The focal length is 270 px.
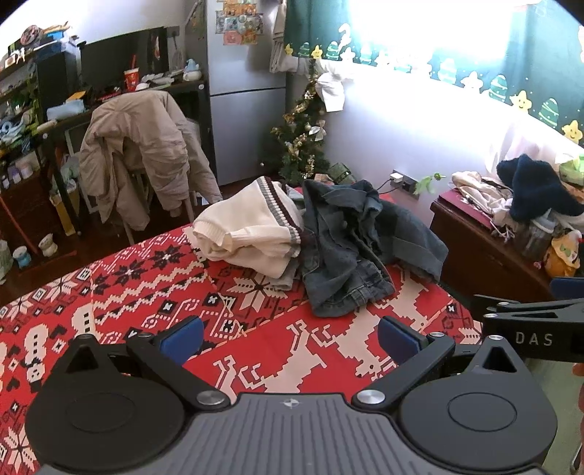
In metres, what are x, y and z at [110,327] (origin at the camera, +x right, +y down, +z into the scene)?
(-0.291, 0.116, 0.354)

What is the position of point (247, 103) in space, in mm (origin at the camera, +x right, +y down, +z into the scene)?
(-264, -896, 1417)

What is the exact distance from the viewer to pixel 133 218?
3.549 feet

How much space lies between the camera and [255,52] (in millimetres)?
1237

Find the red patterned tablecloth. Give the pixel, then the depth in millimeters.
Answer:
(145, 299), 402 millimeters

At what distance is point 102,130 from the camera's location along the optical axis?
750 millimetres

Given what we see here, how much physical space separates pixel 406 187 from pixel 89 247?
1.70m

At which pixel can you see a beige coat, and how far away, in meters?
(142, 156), 0.881 meters

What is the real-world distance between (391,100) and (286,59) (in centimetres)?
61.9

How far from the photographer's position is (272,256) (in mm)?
406

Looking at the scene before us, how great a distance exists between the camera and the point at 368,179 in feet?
4.43

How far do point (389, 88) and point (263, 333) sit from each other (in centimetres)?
113.1

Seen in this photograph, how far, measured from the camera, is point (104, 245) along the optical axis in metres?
1.26

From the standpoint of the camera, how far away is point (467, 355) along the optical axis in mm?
80

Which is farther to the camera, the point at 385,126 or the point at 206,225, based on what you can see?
the point at 385,126

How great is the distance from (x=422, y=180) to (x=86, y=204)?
6.639 ft

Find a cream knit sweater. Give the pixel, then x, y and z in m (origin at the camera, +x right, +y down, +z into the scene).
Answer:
[252, 230], at (-0.055, -0.035, 0.378)

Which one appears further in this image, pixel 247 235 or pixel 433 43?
pixel 433 43

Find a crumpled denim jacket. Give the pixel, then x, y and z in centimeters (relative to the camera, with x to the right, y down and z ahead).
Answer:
(358, 249), at (11.1, -1.0, 44.7)

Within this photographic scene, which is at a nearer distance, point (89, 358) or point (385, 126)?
point (89, 358)

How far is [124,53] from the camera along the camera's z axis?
3.907ft
